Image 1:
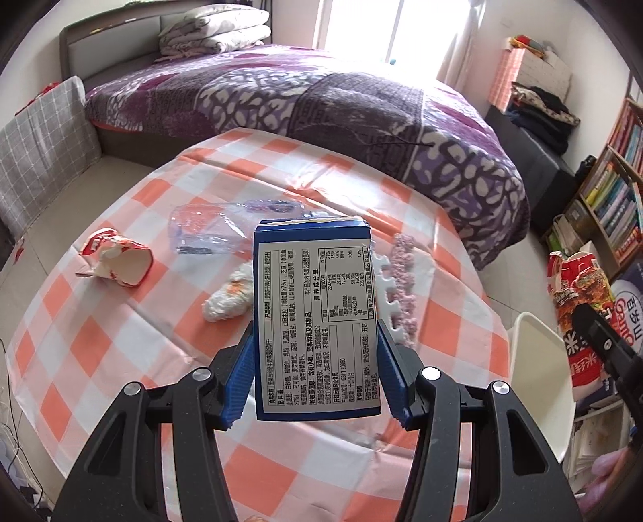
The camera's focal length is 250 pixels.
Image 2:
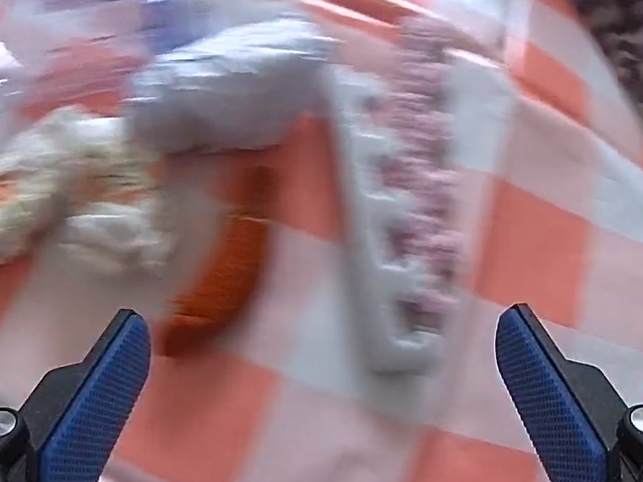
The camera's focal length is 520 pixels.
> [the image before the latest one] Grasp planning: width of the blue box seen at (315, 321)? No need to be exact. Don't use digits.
Five centimetres
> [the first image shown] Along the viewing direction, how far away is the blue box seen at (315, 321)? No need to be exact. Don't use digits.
Eleven centimetres
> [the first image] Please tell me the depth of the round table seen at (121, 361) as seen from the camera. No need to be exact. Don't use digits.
Eighteen centimetres
